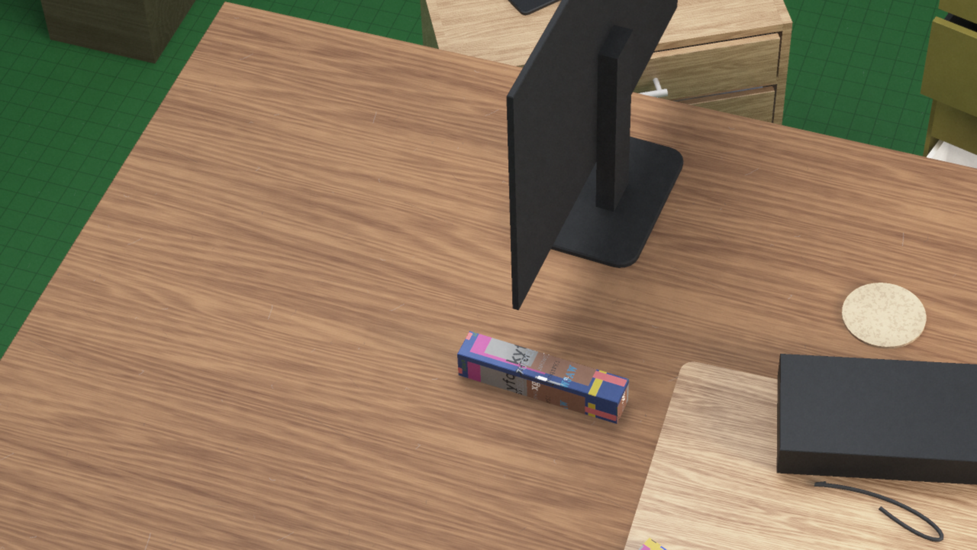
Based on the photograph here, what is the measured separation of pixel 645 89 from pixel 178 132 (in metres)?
0.754

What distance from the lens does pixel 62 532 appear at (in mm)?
2539

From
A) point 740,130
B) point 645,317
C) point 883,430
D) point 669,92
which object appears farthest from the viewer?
point 669,92

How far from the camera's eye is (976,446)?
8.286 ft

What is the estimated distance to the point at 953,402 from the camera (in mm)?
2568

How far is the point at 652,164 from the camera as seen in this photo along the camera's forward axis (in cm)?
288.4

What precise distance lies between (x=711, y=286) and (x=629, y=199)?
172 mm

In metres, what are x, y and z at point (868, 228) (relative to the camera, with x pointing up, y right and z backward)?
(0.060, 0.487, -2.814)

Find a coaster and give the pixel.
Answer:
(884,315)

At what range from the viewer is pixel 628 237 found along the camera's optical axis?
2801 millimetres

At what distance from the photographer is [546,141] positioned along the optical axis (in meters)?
2.529

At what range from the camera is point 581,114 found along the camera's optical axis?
8.677 ft

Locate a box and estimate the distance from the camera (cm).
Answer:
[543,376], 261.5 cm

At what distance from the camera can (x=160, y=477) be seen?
258.6cm

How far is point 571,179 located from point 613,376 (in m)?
0.254

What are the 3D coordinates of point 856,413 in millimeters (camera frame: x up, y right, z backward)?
(-162, 430, -2561)

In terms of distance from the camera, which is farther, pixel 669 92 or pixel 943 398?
pixel 669 92

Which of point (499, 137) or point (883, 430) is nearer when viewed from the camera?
point (883, 430)

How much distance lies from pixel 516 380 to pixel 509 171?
1.004 ft
